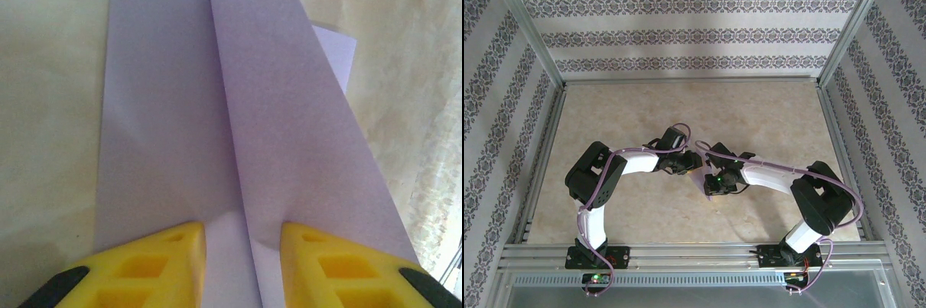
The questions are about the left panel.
Before grasping the paper plane at (291, 139), what lateral and vertical alignment move is needed (meters)? A rough figure will do. Just the number. Positive means left and down. (-0.01, -0.04)
